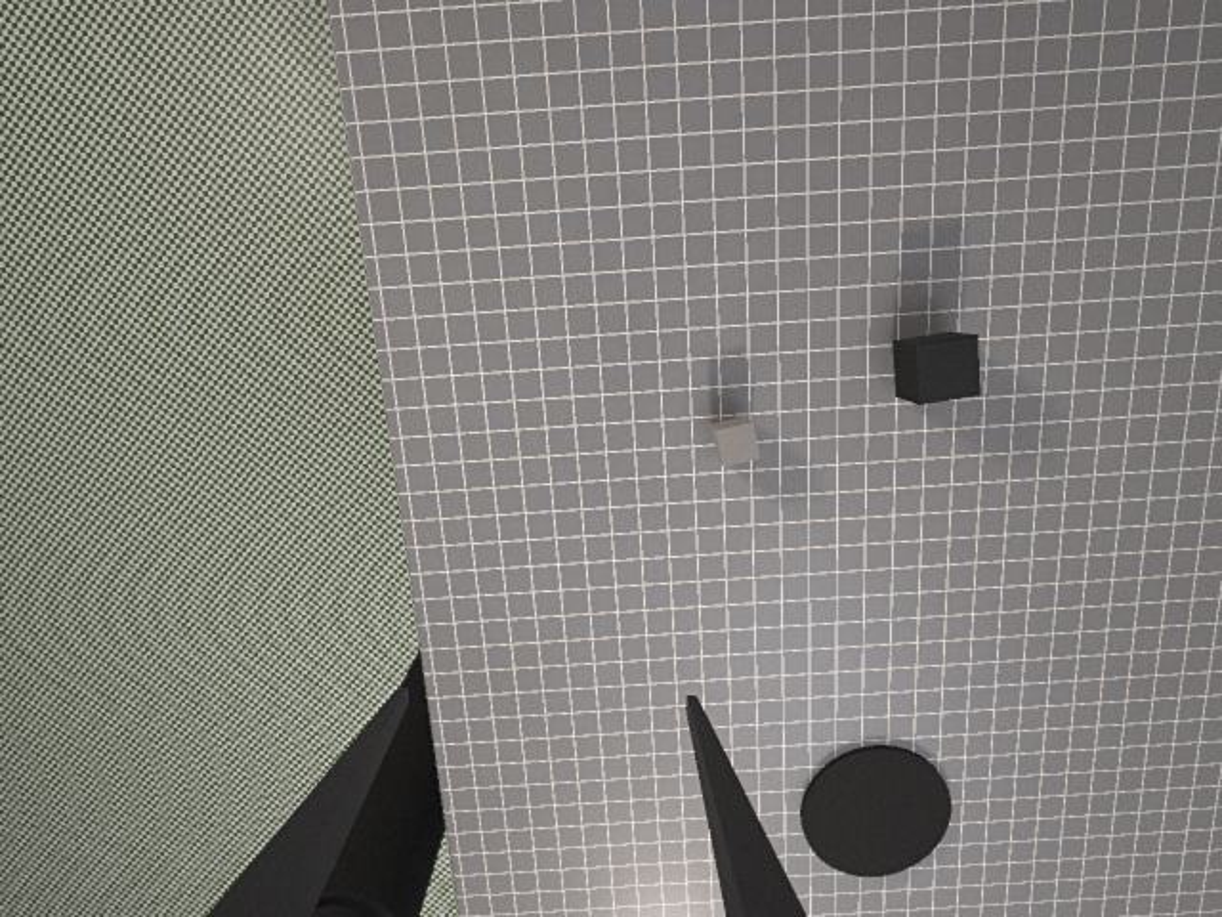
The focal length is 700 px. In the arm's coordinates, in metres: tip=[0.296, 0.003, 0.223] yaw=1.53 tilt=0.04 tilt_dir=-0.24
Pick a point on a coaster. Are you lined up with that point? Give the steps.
Coaster: pixel (875, 810)
Where the gripper would land: (582, 462)
Offset right in the picture ≈ 0.198 m
Offset up in the picture ≈ -0.226 m
Picture right, in the arm's axes = (cos(yaw), sin(yaw)) = (cos(1.53), sin(1.53)) = (0.041, 0.999)
Picture up, in the arm's axes = (-sin(yaw), cos(yaw)) = (-0.999, 0.041)
Move = offset right × picture right + offset up × picture up = 0.198 × (0.041, 0.999) + (-0.226) × (-0.999, 0.041) = (0.234, 0.189) m
New position = tip + move = (0.296, 0.003) + (0.234, 0.189) = (0.530, 0.192) m
Distance to move = √(0.234² + 0.189²) = 0.301 m
Lined up (within 0.02 m)? 0.301 ≥ 0.02, so no
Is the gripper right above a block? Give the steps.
Block: pixel (736, 440)
Where the gripper would land: (582, 462)
Offset right in the picture ≈ 0.084 m
Offset up in the picture ≈ 0.020 m
Picture right, in the arm's axes = (cos(yaw), sin(yaw)) = (cos(1.53), sin(1.53)) = (0.041, 0.999)
Picture up, in the arm's axes = (-sin(yaw), cos(yaw)) = (-0.999, 0.041)
Move = offset right × picture right + offset up × picture up = 0.084 × (0.041, 0.999) + 0.020 × (-0.999, 0.041) = (-0.017, 0.085) m
New position = tip + move = (0.296, 0.003) + (-0.017, 0.085) = (0.279, 0.088) m
Distance to move = √((-0.017)² + 0.085²) = 0.087 m
Lined up (within 0.02 m)? 0.087 ≥ 0.02, so no
